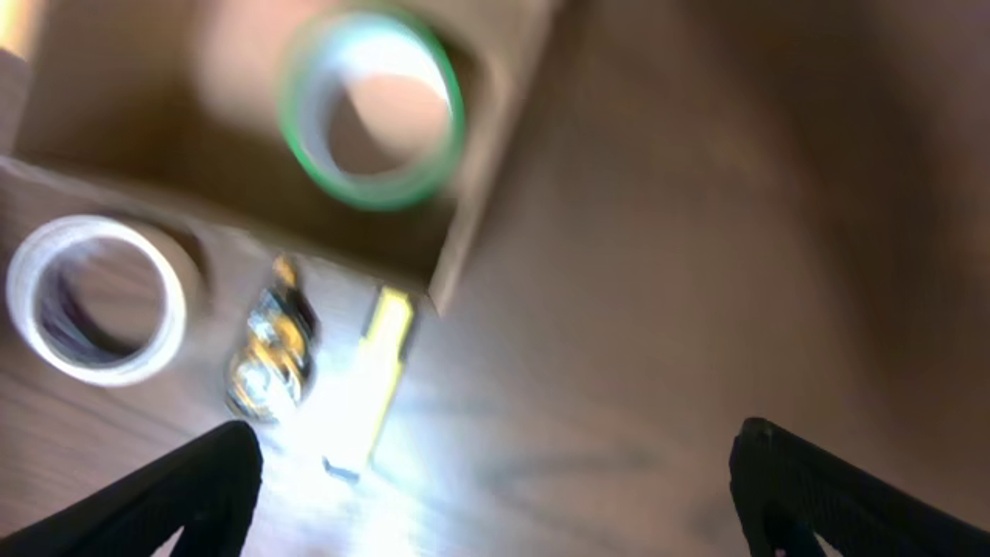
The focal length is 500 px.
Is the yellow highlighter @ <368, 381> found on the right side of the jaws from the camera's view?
No
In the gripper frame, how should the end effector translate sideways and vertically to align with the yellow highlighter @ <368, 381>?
Left by 0.077 metres; down by 0.118 metres
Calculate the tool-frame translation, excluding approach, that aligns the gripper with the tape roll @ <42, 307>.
Left by 0.254 metres; down by 0.061 metres
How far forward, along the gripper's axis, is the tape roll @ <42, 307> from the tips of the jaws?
0.174 metres
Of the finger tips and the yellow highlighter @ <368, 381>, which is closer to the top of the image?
The yellow highlighter @ <368, 381>
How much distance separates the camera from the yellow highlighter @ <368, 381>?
0.312 metres
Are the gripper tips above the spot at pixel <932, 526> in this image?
Yes
